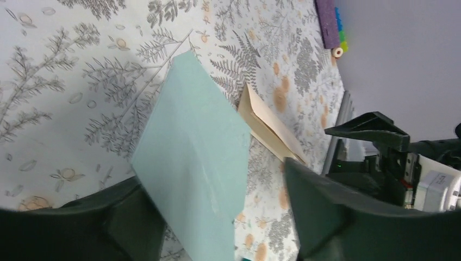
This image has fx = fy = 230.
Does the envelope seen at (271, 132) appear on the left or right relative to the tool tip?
Right.
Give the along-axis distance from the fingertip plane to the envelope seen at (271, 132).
0.144 metres.
